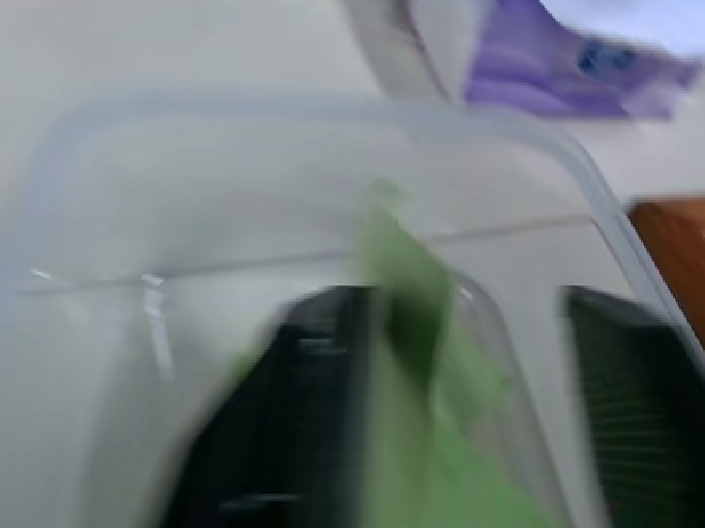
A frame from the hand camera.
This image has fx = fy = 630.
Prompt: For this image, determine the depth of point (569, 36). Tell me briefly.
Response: 25.5 cm from the camera.

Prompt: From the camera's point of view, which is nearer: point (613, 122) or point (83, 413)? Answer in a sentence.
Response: Point (83, 413) is the nearer one.

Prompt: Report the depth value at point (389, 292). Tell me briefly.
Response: Close to 10.8 cm.

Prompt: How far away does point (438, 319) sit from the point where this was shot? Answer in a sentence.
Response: Its depth is about 10.3 cm.

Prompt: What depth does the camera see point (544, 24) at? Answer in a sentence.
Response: It's about 25.3 cm away.

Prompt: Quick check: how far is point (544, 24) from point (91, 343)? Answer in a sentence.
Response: The distance is about 20.7 cm.

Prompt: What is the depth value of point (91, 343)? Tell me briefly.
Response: Around 18.1 cm.

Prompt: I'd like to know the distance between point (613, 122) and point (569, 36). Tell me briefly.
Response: Best guess: 7.0 cm.

